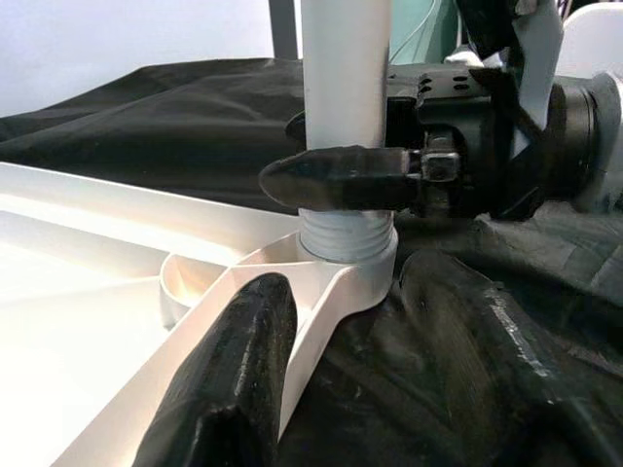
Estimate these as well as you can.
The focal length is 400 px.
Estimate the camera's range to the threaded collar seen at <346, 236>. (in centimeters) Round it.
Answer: 19 centimeters or so.
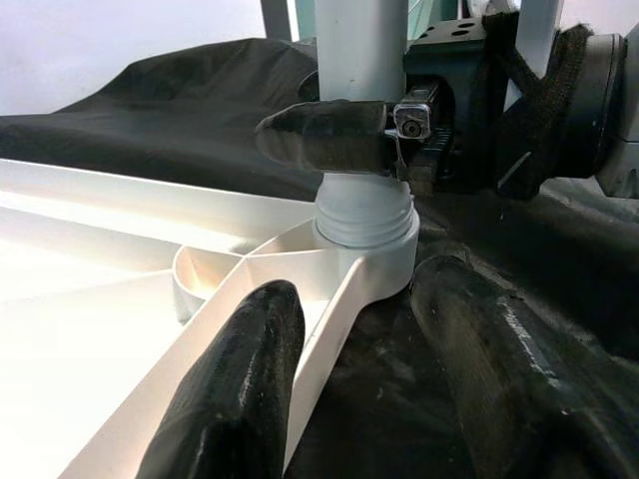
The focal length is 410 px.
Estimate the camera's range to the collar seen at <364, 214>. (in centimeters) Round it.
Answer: 19 centimeters or so.
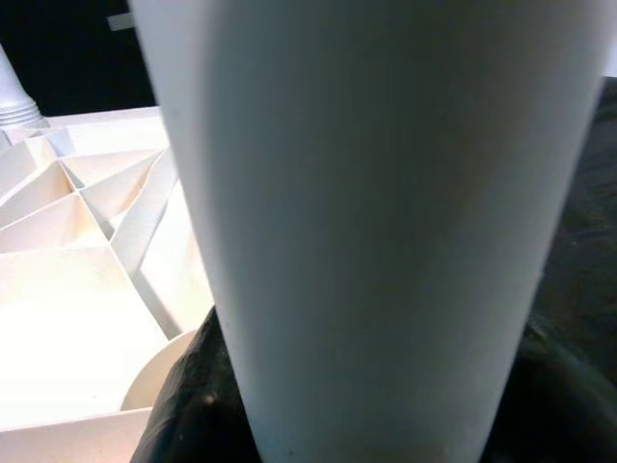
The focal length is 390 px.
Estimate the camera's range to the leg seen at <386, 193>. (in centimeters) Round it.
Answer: 4 centimeters or so.
